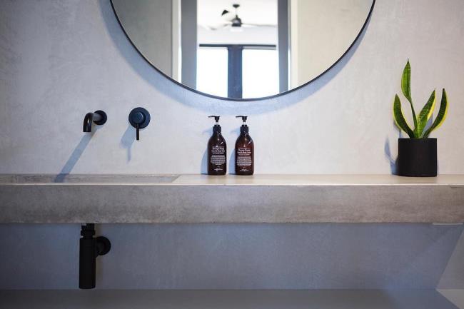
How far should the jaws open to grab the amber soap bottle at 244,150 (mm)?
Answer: about 63 mm
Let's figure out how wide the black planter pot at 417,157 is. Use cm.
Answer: about 13.1 cm
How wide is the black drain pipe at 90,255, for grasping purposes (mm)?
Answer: about 90 mm
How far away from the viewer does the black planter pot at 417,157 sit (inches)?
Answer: about 72.3 in
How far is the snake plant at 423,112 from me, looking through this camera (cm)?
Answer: about 190.1 cm
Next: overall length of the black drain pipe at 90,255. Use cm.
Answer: about 20.8 cm
